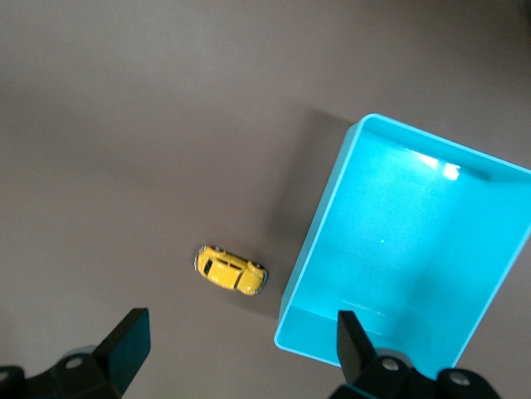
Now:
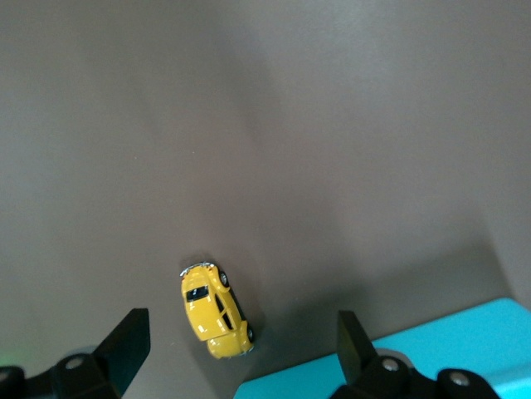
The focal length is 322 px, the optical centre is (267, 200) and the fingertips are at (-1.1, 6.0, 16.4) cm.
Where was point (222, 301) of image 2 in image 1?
[224, 259]
